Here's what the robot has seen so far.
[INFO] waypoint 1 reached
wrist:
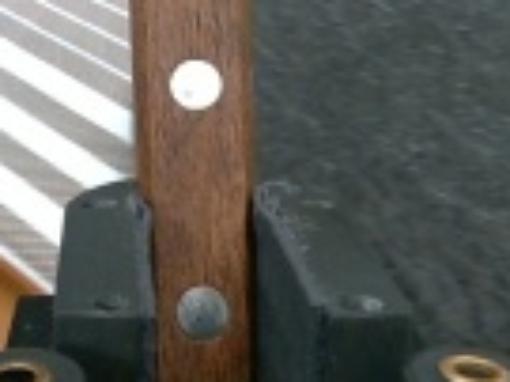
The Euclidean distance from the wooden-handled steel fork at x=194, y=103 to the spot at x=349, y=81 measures 19.2 centimeters.
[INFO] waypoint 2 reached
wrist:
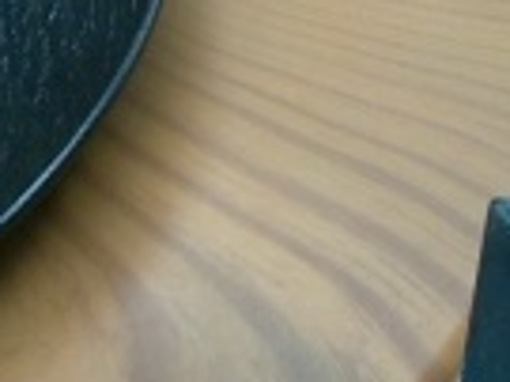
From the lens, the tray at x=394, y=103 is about 17.3 centimeters away.
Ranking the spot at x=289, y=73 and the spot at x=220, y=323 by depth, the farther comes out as the spot at x=289, y=73.
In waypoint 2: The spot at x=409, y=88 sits 17.5 centimeters from the camera.
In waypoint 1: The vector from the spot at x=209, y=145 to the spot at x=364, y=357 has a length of 2.9 centimeters.
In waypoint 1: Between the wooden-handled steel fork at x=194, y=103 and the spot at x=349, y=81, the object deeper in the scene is the spot at x=349, y=81.
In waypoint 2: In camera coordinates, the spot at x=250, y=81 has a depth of 18.2 centimeters.
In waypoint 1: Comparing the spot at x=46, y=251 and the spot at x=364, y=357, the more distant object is the spot at x=46, y=251.
